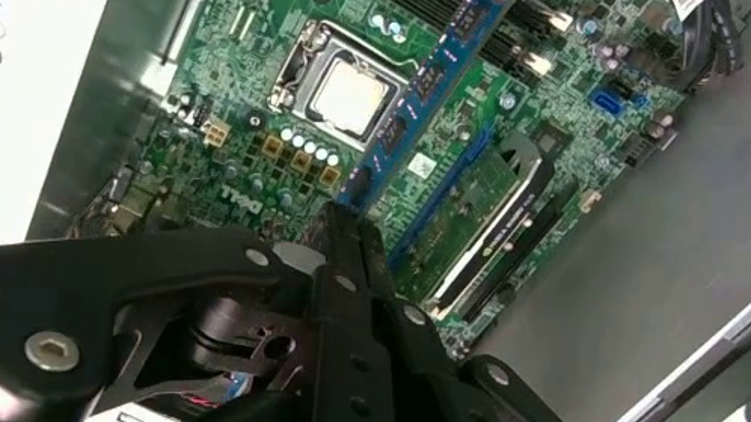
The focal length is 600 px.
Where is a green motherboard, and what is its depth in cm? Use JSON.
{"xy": [320, 20], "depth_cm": 30.7}
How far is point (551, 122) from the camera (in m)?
0.327
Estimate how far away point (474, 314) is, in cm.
38.7
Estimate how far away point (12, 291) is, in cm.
7.8
